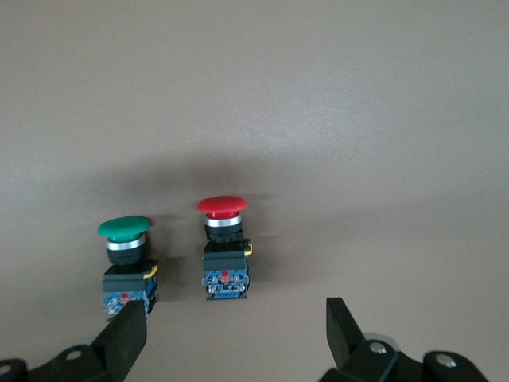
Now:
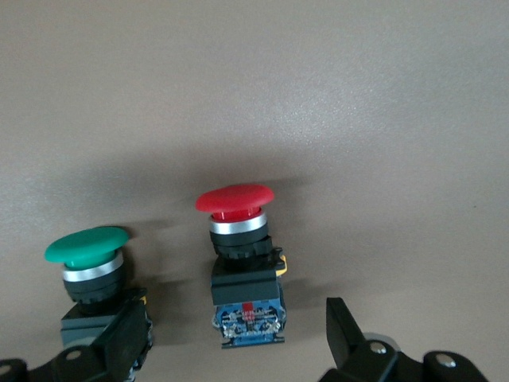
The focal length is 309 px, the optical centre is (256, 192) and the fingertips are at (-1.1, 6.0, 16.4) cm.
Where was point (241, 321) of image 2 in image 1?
[220, 282]
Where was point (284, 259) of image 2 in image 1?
[250, 245]
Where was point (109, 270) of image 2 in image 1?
[136, 245]
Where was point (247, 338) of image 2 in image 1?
[223, 294]
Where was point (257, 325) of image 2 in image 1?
[230, 285]
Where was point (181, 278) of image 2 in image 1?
[182, 255]
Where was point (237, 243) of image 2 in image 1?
[221, 232]
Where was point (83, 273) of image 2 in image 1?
[120, 245]
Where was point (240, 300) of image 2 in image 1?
[221, 269]
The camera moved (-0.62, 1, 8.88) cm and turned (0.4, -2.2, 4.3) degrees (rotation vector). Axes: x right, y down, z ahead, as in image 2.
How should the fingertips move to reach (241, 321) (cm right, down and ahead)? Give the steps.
Match in image 1: (220, 282)
Lens distortion: small
With the camera's turn undone = (220, 282) rotated by (-0.4, 2.2, -4.3) degrees = (239, 286)
Disparity in y = 286 - 321 = -35 px
Pixels from centre = 286 - 192 = 94 px
Depth = (focal length · move down - pixels from centre · move ahead) / disparity = (309 · 1 - 94 · 8.88) / (-35) = (309 - 834.72) / (-35) = -525.72 / (-35) = 15.0 cm
Right of the camera = (x - centre x) · depth / focal length = (241 - 256) · 15.0 / 309 = -0.7 cm
Down from the camera = (y - centre y) · depth / focal length = (321 - 192) · 15.0 / 309 = 6.3 cm
From the fingertips = (right, down, depth) - fingertips = (-0.7, 6.3, 15.0) - (-1.1, 6.0, 16.4) = (0.4, 0.3, -1.4) cm
Between the fingers? yes
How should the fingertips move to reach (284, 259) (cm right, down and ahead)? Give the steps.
Match in image 1: (250, 245)
Lens distortion: small
With the camera's turn undone = (250, 245) rotated by (-0.4, 2.2, -4.3) degrees = (266, 247)
Disparity in x = 266 - 284 = -18 px
Pixels from centre = 266 - 256 = 10 px
Depth = (focal length · move right - pixels from centre · move ahead) / disparity = (309 · (-0.62) - 10 · 8.88) / (-18) = (-191.58 - 88.8) / (-18) = -280.38 / (-18) = 15.6 cm
Right of the camera = (x - centre x) · depth / focal length = (284 - 256) · 15.6 / 309 = 1.4 cm
Down from the camera = (y - centre y) · depth / focal length = (259 - 192) · 15.6 / 309 = 3.4 cm
From the fingertips = (right, down, depth) - fingertips = (1.4, 3.4, 15.6) - (-1.1, 6.0, 16.4) = (2.5, -2.6, -0.8) cm
Between the fingers? no
